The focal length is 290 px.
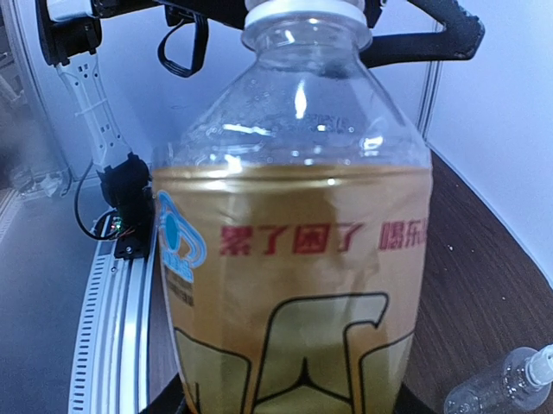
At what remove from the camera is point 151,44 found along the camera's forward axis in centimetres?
51.7

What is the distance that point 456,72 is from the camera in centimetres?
60.1

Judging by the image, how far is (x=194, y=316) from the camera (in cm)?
5.3

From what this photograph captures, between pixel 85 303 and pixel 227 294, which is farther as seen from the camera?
pixel 85 303

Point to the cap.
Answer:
[302, 4]

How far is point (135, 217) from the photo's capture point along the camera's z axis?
0.509 m

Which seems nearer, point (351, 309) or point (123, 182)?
point (351, 309)

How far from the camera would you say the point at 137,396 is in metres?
0.298

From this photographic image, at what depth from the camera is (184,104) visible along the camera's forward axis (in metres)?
0.630

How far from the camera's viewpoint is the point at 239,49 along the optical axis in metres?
0.571

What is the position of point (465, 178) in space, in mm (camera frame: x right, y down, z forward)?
(465, -69, 638)

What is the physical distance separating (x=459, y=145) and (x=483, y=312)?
453 millimetres

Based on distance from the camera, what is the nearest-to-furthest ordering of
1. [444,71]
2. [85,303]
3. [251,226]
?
[251,226], [85,303], [444,71]

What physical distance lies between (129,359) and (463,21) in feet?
1.564

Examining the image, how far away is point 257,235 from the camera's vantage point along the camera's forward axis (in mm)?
49

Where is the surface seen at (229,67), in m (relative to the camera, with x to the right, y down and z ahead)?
(-0.113, -0.304, 0.593)

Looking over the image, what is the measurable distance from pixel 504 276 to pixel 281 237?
55.8cm

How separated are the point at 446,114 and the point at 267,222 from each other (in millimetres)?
811
